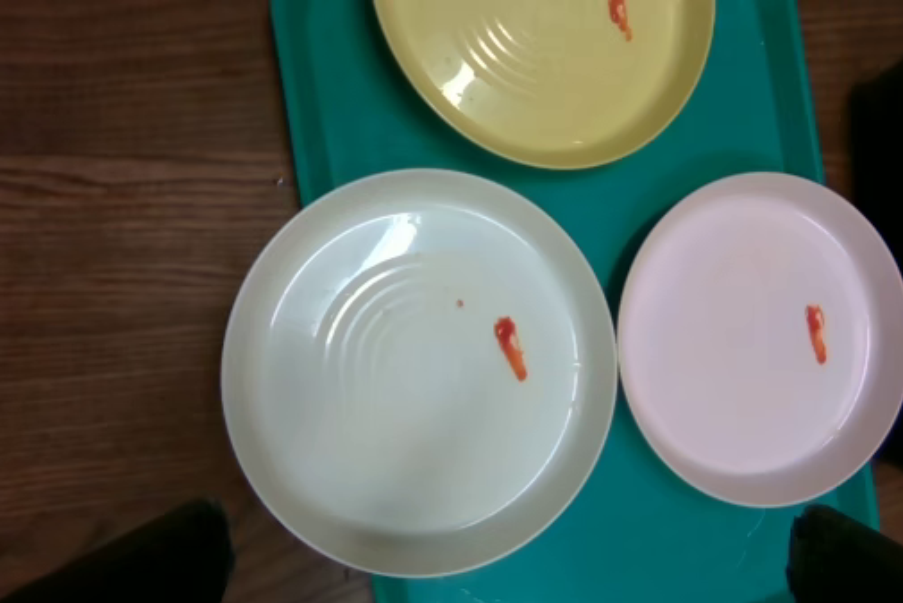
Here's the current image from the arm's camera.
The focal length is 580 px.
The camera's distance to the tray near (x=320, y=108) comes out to 28.3 cm.
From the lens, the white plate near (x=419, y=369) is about 28.3 cm away.
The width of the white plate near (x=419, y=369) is 18.3 cm.
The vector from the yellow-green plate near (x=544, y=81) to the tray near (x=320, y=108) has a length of 11.6 cm.
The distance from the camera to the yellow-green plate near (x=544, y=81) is 30.8 cm.
